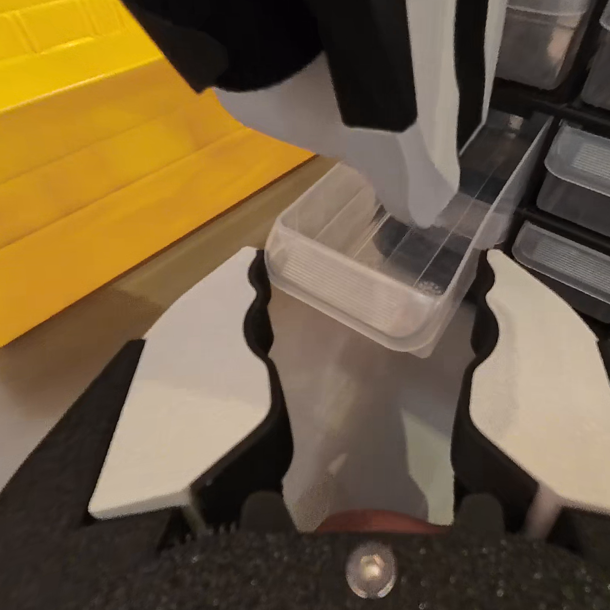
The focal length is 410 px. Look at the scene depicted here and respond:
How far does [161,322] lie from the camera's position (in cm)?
10.0

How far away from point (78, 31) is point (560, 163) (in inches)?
14.48

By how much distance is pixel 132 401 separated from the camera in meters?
0.082

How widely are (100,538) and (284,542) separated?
1.02 inches

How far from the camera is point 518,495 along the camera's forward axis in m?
0.062

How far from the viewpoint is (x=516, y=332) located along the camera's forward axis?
85 mm

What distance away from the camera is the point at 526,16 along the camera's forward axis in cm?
12.0

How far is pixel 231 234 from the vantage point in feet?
0.887

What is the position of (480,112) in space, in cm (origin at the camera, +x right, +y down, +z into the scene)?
(5.2, -5.7, 11.2)

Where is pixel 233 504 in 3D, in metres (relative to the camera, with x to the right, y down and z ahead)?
(-0.011, 0.032, 0.072)

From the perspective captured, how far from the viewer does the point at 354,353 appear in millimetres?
208

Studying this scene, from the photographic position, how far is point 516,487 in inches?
2.44

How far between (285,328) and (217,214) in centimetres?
10.4

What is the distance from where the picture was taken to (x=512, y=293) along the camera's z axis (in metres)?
0.096

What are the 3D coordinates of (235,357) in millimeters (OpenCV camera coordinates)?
(-13, 10, 88)

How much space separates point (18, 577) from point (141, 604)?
0.063 feet
